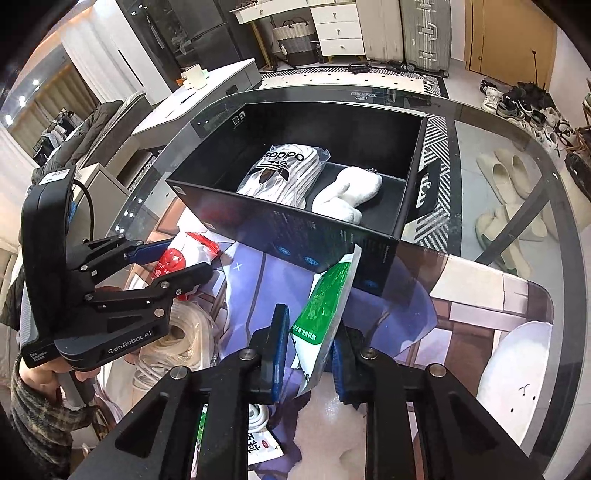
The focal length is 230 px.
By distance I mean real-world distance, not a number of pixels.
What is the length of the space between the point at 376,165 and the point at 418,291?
120 mm

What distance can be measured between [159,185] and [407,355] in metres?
0.46

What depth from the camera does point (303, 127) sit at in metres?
0.19

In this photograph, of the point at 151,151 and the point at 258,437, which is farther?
the point at 151,151

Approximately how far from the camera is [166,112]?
0.77 meters

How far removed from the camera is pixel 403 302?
14.8cm

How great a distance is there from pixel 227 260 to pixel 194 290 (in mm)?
41

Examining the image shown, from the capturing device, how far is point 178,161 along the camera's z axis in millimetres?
374

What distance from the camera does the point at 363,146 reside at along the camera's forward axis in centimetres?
18.3

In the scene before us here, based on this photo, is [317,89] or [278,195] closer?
[278,195]

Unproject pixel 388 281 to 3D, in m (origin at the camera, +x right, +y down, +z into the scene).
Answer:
(0.060, 0.018, 0.157)

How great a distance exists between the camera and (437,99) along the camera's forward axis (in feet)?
0.83

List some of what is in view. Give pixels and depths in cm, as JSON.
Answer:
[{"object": "purple printed mat", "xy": [259, 288], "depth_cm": 17.7}, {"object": "white plush toy", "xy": [351, 192], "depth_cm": 17.2}]

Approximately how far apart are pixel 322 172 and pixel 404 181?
0.08 m

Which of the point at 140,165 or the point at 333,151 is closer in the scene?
the point at 333,151

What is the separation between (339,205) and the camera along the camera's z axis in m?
0.15

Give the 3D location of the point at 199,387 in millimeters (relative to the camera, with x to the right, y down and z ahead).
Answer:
(-37, 45, 62)

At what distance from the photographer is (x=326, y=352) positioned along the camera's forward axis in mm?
91
